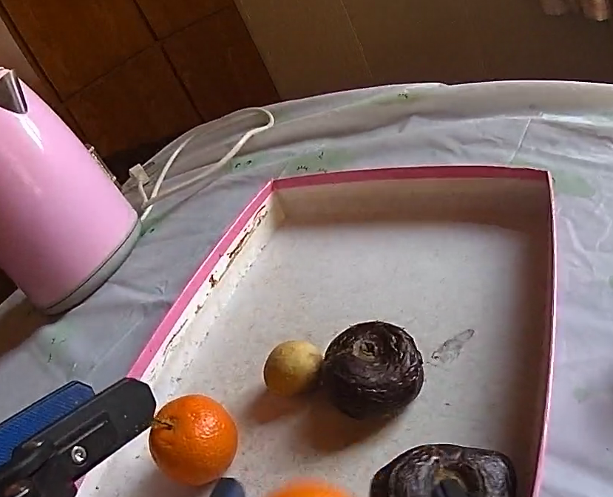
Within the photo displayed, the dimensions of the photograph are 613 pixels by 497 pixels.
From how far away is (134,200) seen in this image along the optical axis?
1.769ft

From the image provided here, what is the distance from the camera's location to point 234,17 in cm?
156.9

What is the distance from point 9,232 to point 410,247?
345 mm

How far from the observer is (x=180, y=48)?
140.4cm

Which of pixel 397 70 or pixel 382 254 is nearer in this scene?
pixel 382 254

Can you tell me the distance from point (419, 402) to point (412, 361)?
0.021 meters

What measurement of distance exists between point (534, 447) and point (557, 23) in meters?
1.194

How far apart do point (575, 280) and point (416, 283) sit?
0.276 feet

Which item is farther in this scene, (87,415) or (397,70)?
(397,70)

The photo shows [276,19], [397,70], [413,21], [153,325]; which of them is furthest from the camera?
[276,19]

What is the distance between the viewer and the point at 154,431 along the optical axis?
6.63 inches

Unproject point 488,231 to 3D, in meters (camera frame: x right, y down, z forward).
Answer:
(0.103, -0.013, 0.247)

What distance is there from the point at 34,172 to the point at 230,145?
22.5 cm

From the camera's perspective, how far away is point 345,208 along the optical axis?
30.4 cm

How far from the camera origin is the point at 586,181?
0.259m

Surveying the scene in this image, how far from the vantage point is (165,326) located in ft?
0.771

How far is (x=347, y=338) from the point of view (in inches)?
7.42

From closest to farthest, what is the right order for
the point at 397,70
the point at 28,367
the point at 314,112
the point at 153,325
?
the point at 153,325, the point at 28,367, the point at 314,112, the point at 397,70

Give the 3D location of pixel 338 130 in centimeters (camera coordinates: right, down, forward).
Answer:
(2.9, -11.7, 43.3)

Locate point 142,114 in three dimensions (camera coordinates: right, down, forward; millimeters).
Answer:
(-507, -446, 1329)

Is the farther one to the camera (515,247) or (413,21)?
(413,21)

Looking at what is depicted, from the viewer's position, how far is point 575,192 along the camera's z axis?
0.255 meters

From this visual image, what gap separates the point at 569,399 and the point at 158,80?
1477 mm
